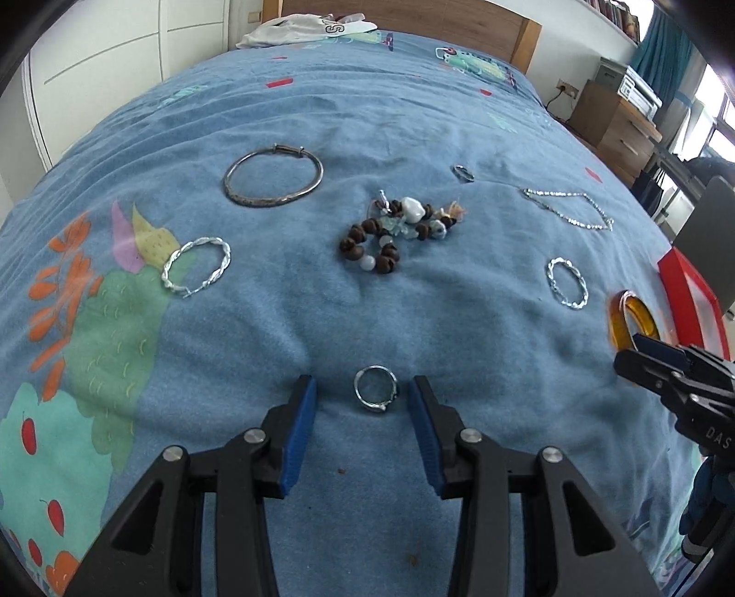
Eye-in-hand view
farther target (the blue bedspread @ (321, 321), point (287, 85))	point (287, 85)
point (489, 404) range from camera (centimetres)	11.1
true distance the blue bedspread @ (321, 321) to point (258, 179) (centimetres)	11.7
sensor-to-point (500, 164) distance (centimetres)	22.5
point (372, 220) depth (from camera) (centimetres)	14.2
